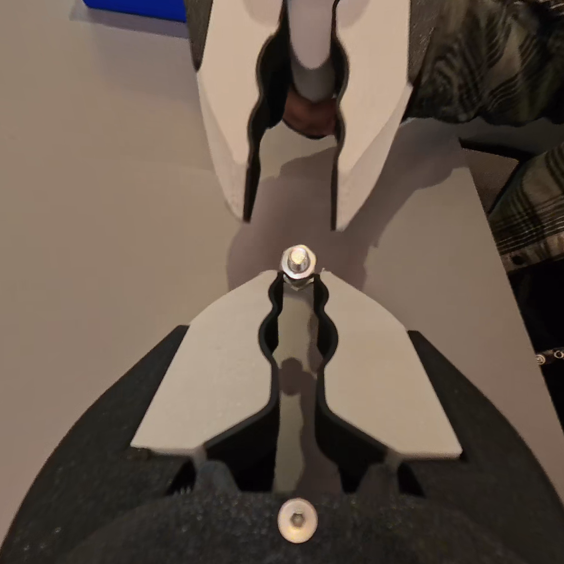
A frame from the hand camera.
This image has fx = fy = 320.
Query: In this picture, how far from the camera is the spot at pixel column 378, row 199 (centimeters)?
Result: About 28.9cm.
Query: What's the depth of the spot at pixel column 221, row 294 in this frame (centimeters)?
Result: About 23.2cm.
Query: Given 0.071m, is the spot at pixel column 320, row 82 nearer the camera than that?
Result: Nope.
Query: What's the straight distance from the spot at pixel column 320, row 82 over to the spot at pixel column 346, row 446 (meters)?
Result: About 0.171m.
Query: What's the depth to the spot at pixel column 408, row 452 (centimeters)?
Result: About 6.0cm.
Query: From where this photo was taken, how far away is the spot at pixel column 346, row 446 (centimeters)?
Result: About 6.8cm.
